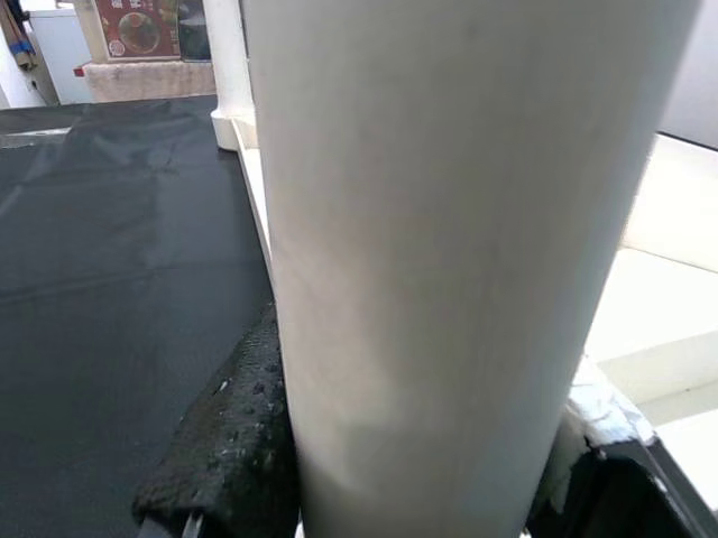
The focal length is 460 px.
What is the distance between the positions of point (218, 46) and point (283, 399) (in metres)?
0.512

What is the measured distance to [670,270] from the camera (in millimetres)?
299

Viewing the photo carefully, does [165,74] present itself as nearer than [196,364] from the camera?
No

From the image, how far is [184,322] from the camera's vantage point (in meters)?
0.261

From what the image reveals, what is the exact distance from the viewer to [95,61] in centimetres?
125.9

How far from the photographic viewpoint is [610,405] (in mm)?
63

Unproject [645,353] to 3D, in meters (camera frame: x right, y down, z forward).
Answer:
(0.119, 0.034, 0.190)

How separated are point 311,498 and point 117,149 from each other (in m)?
0.578

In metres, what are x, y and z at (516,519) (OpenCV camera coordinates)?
(0.022, 0.035, 0.065)

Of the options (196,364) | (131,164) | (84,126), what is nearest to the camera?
(196,364)

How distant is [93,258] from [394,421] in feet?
1.094

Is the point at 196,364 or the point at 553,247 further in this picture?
the point at 196,364

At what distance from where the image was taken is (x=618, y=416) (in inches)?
2.43

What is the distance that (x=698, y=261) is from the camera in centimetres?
30.1

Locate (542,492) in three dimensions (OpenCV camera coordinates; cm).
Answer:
(2.6, 3.1, 6.5)

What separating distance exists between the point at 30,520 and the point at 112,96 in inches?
52.91

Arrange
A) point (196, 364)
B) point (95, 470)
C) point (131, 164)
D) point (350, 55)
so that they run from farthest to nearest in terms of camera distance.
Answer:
point (131, 164) > point (196, 364) > point (95, 470) > point (350, 55)

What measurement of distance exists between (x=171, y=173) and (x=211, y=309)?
0.832 feet

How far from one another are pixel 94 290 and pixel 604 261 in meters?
0.307

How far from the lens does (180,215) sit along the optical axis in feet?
1.252

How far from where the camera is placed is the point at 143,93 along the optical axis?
4.151 ft

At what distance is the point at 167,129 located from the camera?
608 mm
